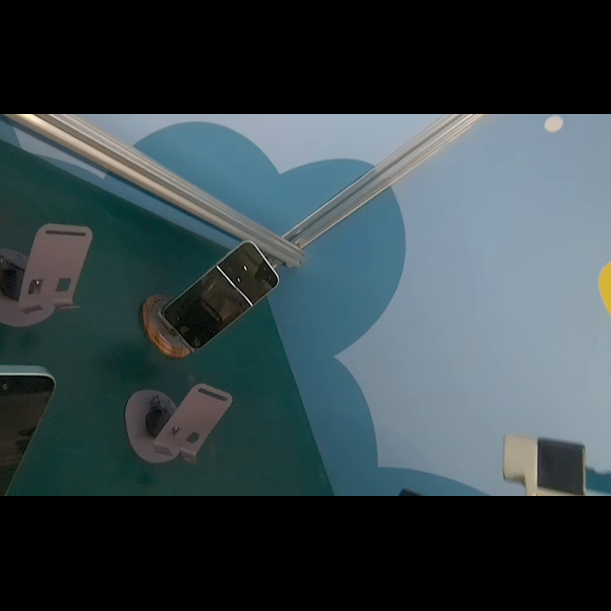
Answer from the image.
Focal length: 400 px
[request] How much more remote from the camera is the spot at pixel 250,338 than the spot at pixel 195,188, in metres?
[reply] 0.121m
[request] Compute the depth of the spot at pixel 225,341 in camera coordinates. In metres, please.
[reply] 0.646m
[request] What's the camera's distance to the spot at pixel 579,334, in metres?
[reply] 0.638m
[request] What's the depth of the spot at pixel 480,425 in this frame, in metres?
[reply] 0.677m
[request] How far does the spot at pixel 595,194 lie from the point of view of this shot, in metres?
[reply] 0.656m
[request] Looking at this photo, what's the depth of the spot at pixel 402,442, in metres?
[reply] 0.725m
